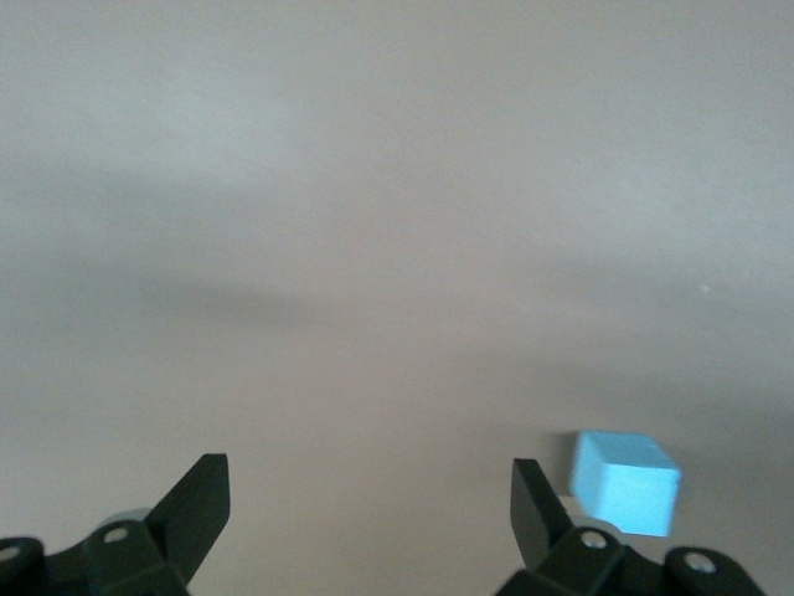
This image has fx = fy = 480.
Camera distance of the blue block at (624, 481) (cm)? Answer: ~37.2 centimetres.
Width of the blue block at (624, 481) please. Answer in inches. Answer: ~3.4 inches.
